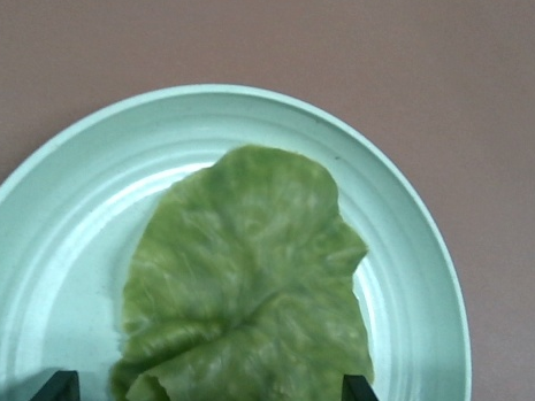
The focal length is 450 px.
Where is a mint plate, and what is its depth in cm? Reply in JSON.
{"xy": [18, 259], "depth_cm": 14.0}
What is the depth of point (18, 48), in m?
0.160
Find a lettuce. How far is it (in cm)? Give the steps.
Position in the image: (242, 305)
Opposite edges: (113, 384), (359, 236)
Size in pixels = sqrt((359 - 113)**2 + (384 - 236)**2) = 287 px
Real size ~ 11.1 cm
Depth = focal length * real size / size in pixels = 450 * 11.1 / 287 = 17.4 cm
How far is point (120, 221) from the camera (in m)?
0.160
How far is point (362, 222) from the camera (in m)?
0.193
